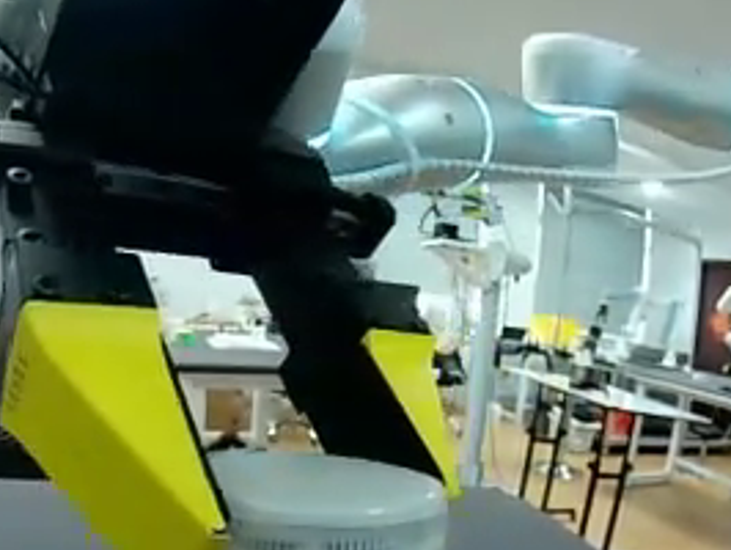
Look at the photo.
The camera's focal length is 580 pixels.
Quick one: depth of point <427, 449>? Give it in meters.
0.11 m or so.

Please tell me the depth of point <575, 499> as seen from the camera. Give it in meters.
Estimated at 2.95 m.

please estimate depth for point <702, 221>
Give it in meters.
I'd estimate 5.41 m.

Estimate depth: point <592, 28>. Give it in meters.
Approximately 2.66 m.

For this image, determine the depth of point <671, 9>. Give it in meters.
Roughly 2.32 m.

